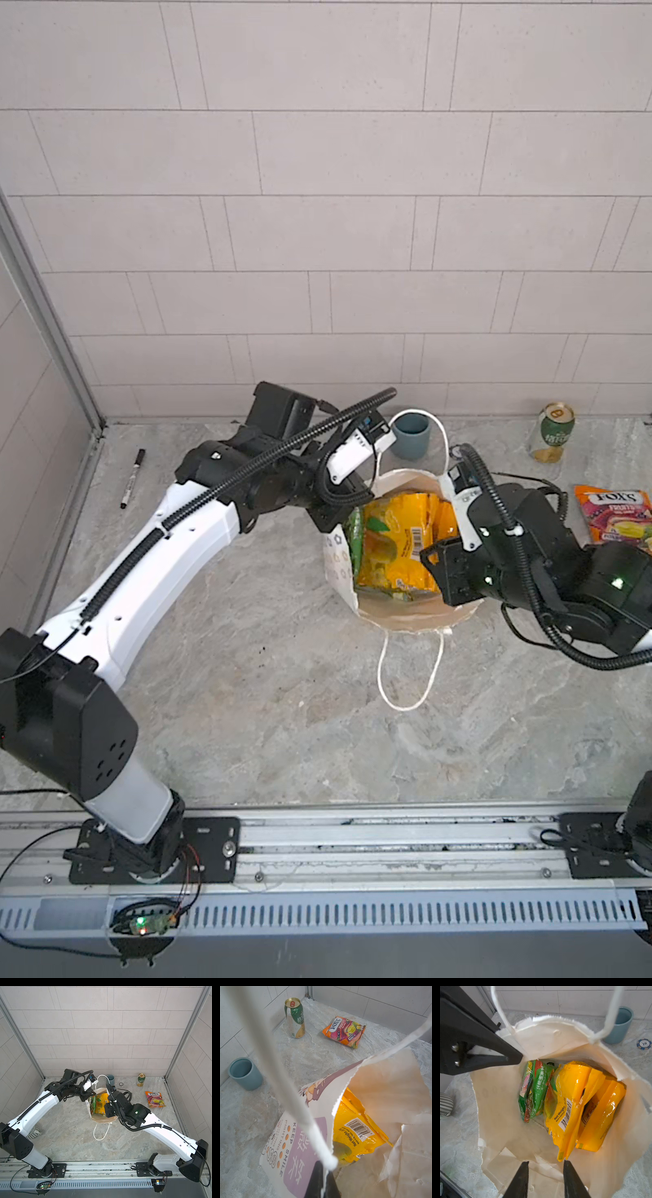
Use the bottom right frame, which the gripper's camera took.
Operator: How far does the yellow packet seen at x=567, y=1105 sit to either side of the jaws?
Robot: Right: 34 mm
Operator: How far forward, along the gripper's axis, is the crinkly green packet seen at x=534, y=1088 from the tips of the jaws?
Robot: 177 mm
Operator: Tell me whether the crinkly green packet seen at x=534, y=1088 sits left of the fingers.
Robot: Yes
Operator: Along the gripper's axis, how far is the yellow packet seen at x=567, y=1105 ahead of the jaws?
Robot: 93 mm
